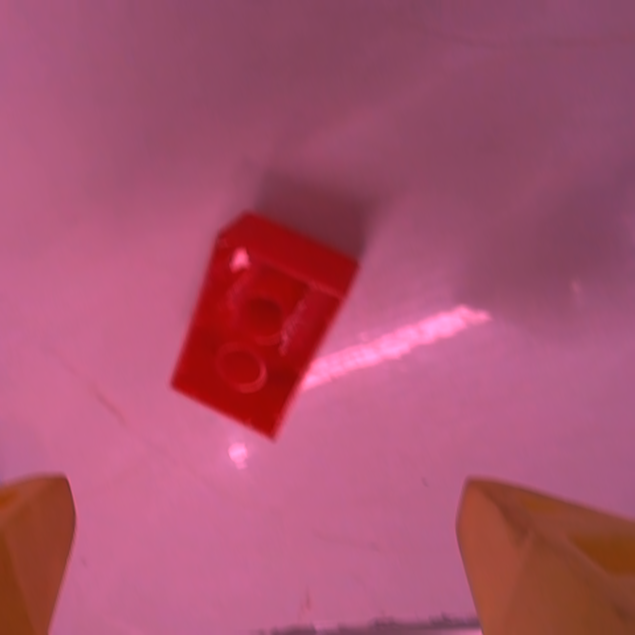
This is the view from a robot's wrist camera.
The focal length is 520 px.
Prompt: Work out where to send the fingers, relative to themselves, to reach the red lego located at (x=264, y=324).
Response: 1 mm left, then 16 mm up, then 39 mm forward.

